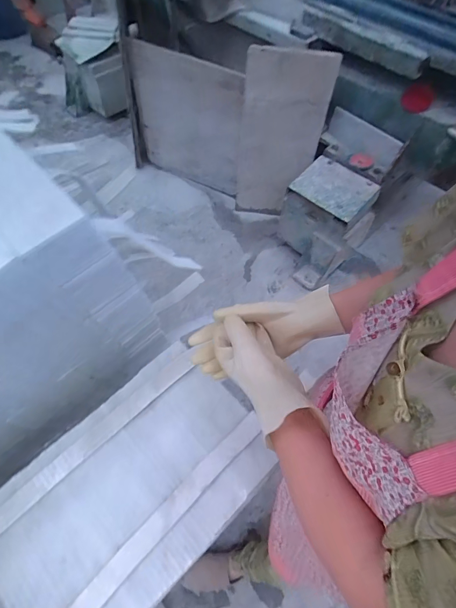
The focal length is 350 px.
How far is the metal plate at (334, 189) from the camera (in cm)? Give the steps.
Opposite edges: (310, 165), (372, 203)
Real span ≈ 27.2 cm
Apparent span = √((372 - 310)² + (203 - 165)²) = 73 px
Depth = focal length · real span / apparent span = 350 · 27.2 / 73 = 130.4 cm
